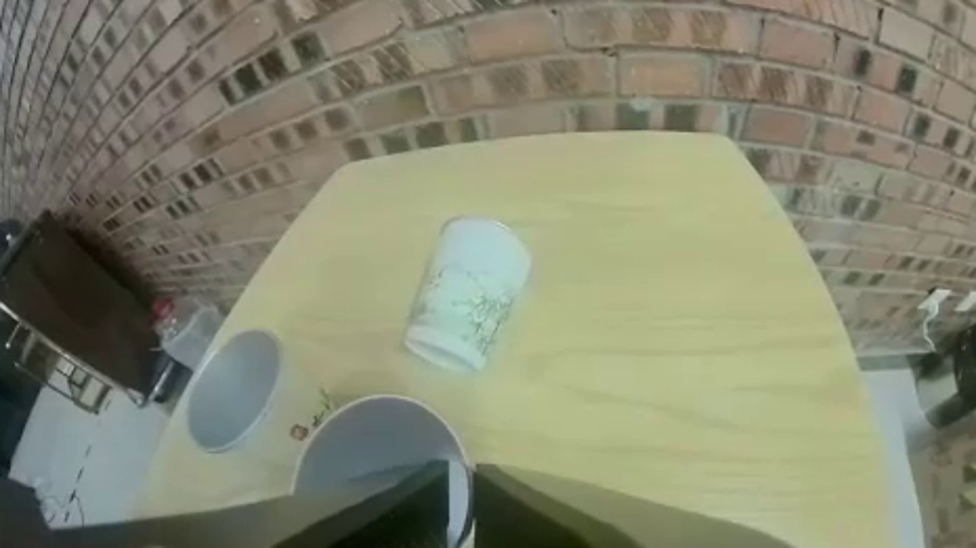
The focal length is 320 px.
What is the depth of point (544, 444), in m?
0.18
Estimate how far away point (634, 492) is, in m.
0.15
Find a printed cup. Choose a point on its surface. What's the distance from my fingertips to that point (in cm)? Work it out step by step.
Where the fingertips would meet: pixel (443, 455), depth ≈ 10.7 cm
Printed cup: pixel (469, 292), depth ≈ 18.8 cm
Forward = object depth - fingertip depth = 18.8 - 10.7 = 8.1 cm
Right of the fingertips ≈ 1.0 cm
Down from the fingertips ≈ -6.1 cm
Straight-line distance = √(forward² + right² + down²) = √(8.1² + 1.0² + (-6.1)²) = 10.2 cm
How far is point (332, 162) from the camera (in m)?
0.51
